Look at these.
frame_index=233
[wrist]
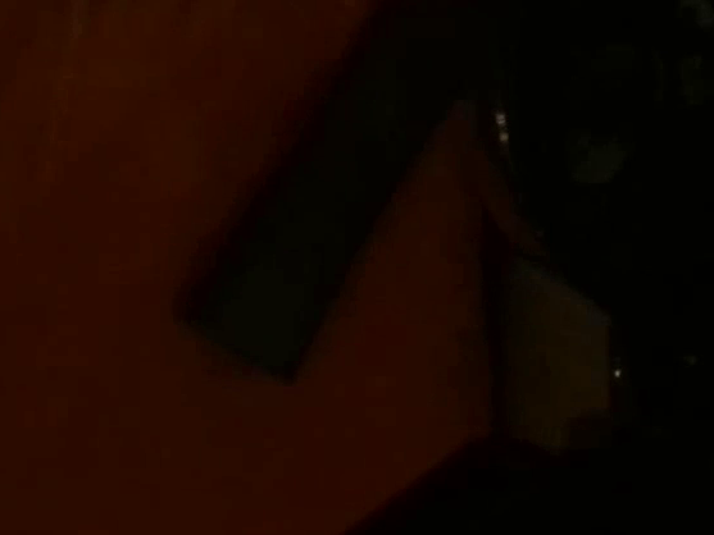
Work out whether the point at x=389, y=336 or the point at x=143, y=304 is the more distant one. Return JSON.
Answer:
{"value": "point at x=389, y=336"}
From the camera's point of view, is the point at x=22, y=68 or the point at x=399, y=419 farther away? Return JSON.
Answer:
{"value": "point at x=399, y=419"}
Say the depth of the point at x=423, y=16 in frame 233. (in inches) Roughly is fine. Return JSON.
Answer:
{"value_in": 17}
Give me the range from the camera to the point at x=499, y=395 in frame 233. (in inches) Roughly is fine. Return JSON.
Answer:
{"value_in": 20}
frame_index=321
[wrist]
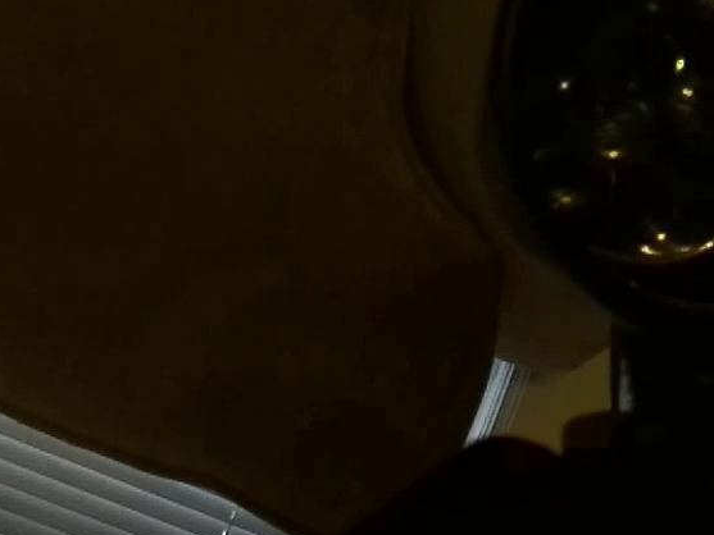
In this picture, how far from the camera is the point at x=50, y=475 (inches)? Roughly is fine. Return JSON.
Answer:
{"value_in": 37}
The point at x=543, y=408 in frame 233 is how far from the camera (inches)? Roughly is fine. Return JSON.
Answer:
{"value_in": 19}
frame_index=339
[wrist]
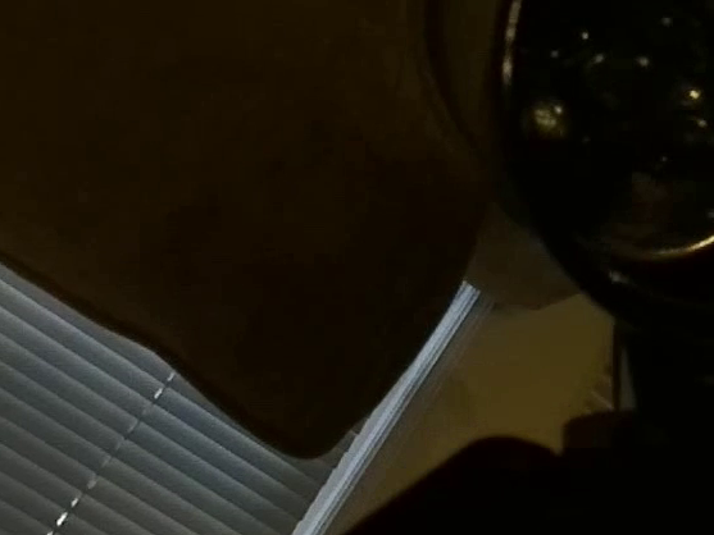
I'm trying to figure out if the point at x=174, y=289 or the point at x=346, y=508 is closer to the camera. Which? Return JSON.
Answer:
{"value": "point at x=174, y=289"}
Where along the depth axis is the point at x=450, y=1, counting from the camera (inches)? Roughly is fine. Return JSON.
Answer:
{"value_in": 21}
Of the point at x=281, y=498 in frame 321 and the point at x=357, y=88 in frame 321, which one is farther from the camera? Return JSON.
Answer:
{"value": "point at x=281, y=498 in frame 321"}
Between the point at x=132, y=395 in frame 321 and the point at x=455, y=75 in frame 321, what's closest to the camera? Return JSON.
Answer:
{"value": "point at x=455, y=75 in frame 321"}
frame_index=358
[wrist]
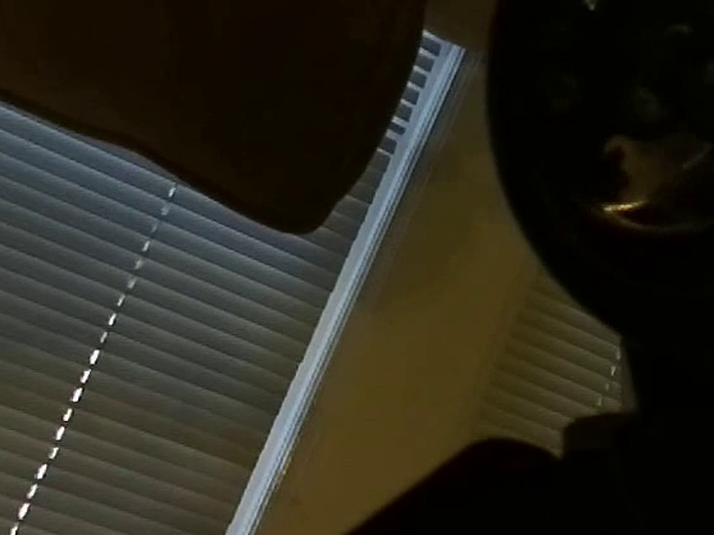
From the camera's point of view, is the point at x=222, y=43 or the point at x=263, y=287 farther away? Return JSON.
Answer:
{"value": "point at x=263, y=287"}
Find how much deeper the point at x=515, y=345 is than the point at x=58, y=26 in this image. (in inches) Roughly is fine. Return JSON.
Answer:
{"value_in": 15}
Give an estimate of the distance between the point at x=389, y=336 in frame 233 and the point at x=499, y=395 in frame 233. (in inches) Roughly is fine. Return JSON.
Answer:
{"value_in": 3}
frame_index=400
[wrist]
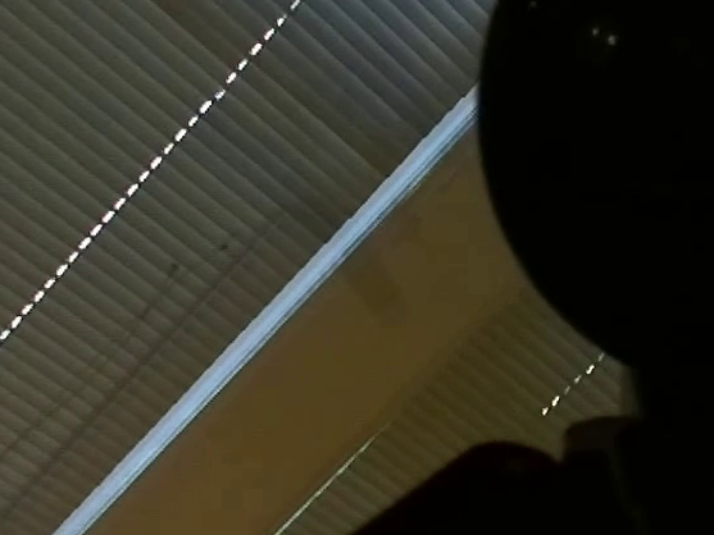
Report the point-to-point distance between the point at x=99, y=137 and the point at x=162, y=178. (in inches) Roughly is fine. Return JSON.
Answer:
{"value_in": 3}
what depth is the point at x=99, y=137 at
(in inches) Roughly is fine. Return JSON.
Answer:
{"value_in": 38}
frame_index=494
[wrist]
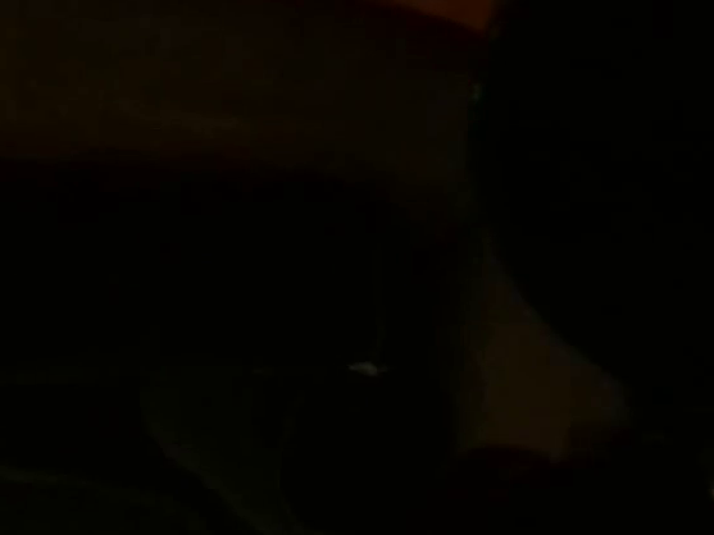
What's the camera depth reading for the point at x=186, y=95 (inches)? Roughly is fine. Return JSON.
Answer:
{"value_in": 27}
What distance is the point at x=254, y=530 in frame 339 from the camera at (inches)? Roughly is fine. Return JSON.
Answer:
{"value_in": 36}
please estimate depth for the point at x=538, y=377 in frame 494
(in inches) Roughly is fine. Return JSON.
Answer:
{"value_in": 27}
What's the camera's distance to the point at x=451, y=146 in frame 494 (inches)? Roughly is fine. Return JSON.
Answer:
{"value_in": 29}
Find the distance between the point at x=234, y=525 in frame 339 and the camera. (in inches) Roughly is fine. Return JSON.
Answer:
{"value_in": 36}
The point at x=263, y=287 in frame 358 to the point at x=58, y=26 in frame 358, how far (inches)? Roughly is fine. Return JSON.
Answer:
{"value_in": 17}
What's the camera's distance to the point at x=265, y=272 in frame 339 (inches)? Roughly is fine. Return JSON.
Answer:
{"value_in": 24}
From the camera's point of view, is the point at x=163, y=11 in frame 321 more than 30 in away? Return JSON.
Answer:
{"value": false}
